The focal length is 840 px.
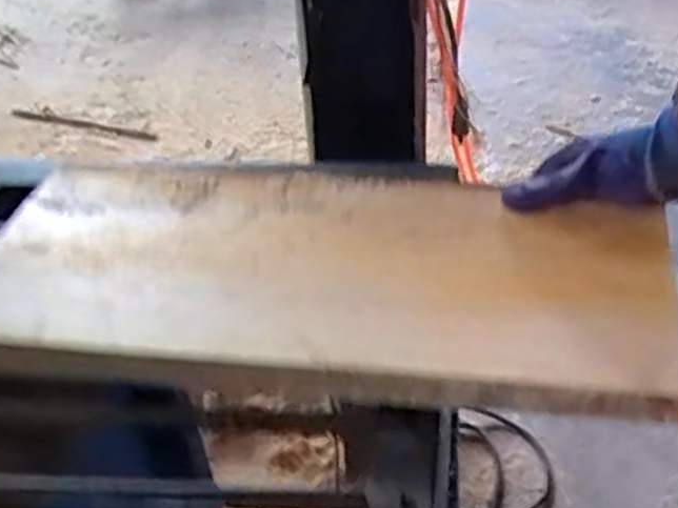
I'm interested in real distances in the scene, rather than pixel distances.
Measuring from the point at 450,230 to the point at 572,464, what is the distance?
1.023 meters

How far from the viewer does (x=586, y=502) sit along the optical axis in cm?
143.6

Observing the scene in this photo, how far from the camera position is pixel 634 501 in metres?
1.436

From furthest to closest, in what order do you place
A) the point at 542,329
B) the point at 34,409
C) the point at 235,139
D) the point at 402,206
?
the point at 235,139 > the point at 402,206 > the point at 34,409 > the point at 542,329

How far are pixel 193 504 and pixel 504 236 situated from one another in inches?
10.70

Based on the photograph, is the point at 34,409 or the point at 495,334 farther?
the point at 34,409

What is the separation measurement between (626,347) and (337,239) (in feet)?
0.726

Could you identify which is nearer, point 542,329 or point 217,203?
point 542,329

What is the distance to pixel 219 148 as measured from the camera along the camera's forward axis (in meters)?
2.607

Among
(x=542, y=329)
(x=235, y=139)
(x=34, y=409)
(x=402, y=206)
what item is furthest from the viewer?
(x=235, y=139)

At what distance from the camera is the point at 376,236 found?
2.003ft

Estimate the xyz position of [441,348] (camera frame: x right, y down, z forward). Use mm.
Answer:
(63, 58, 512)

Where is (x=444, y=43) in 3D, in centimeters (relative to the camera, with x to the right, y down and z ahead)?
(12.6, -25.1, 99.3)

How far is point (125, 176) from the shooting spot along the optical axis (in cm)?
72.9

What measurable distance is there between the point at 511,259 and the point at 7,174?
474mm

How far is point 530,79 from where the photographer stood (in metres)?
2.680

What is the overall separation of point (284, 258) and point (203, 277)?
0.057 metres

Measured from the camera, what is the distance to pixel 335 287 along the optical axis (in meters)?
0.575

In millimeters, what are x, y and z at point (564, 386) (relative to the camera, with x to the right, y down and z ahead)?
(129, 76, 473)

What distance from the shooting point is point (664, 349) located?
48.2 cm

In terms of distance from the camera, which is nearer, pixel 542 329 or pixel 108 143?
pixel 542 329

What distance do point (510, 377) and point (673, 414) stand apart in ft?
0.307

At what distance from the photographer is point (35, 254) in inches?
25.51
